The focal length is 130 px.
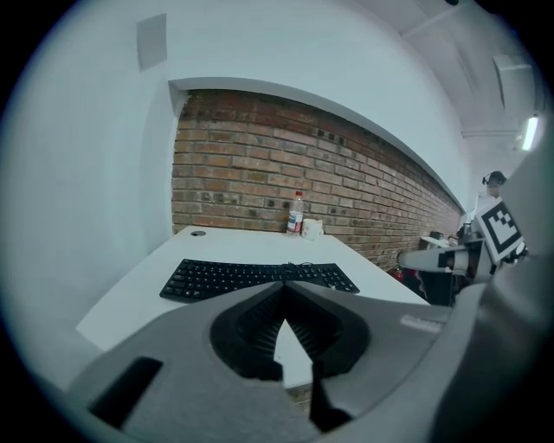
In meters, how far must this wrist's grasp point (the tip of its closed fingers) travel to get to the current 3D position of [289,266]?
0.242

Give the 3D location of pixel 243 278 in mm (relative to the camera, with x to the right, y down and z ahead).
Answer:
(-82, 128, 271)

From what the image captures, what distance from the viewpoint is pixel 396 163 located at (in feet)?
2.455

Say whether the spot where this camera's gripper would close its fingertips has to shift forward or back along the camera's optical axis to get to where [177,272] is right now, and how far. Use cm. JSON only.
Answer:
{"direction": "forward", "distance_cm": 12.5}

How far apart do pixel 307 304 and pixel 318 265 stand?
30.7 centimetres

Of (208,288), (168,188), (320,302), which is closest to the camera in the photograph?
(320,302)

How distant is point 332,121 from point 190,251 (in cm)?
89.4

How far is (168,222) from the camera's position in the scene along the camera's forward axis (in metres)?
0.522

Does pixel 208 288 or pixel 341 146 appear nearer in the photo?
pixel 208 288

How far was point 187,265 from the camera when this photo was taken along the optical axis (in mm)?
270

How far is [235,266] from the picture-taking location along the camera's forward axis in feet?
1.004

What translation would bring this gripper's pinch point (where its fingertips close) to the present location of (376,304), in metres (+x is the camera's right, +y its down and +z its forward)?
(0.049, -0.003, -0.050)

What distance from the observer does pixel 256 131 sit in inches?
21.22

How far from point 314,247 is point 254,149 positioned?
519mm

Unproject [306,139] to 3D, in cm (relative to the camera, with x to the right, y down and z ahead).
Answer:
(13.2, -40.8, 59.3)

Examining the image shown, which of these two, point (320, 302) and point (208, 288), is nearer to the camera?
point (320, 302)

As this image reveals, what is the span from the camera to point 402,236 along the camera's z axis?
94.8cm

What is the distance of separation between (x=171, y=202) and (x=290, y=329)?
0.703 meters

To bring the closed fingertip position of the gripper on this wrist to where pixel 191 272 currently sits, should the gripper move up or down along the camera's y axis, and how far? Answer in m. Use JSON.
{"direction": "down", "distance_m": 0.063}

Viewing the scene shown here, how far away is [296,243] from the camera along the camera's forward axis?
22.16 inches

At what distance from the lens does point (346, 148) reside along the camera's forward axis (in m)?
0.645

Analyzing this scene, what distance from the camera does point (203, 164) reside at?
526 mm

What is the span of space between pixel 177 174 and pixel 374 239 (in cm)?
128.9

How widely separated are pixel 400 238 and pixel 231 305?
142.8 centimetres

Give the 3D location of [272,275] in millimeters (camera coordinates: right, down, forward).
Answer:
(-20, 131, 295)

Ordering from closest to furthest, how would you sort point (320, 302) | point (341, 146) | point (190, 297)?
1. point (320, 302)
2. point (190, 297)
3. point (341, 146)

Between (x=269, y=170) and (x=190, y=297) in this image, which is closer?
(x=190, y=297)
